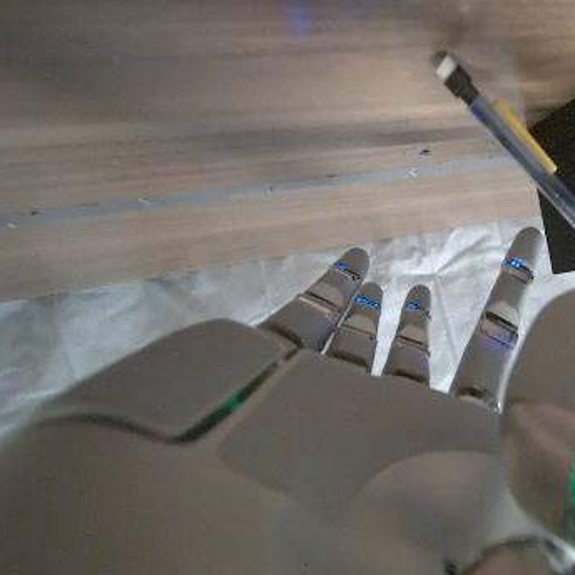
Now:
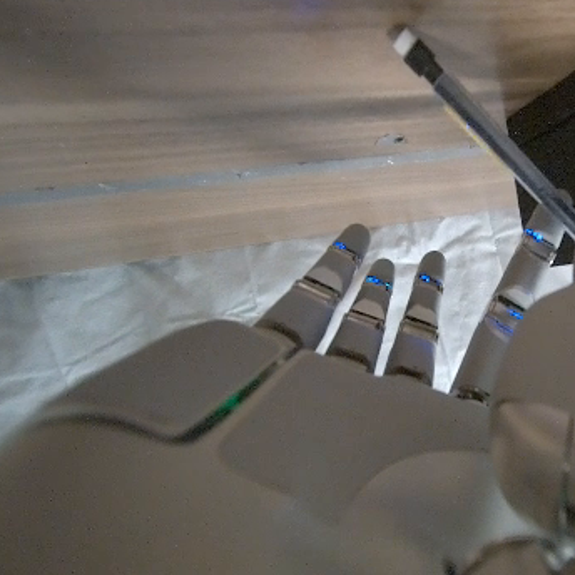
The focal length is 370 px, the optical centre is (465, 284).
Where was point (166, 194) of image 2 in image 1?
[197, 209]
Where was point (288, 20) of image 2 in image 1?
[343, 42]
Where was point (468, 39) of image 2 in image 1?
[502, 55]
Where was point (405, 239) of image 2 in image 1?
[416, 251]
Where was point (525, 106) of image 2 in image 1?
[546, 118]
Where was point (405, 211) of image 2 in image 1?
[417, 223]
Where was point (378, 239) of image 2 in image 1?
[389, 252]
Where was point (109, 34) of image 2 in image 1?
[181, 58]
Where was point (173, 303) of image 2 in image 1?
[190, 317]
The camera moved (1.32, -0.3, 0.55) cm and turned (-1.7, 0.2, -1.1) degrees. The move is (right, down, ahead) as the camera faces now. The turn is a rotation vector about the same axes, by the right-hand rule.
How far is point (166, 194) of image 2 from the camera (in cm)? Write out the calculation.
Match in image 1: (197, 209)
Lens distortion: small, but non-square pixels can throw off triangulation
Depth ≈ 21.7 cm
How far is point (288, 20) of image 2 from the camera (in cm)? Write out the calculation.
Match in image 1: (343, 42)
Lens distortion: small, but non-square pixels can throw off triangulation
Depth ≈ 10.0 cm
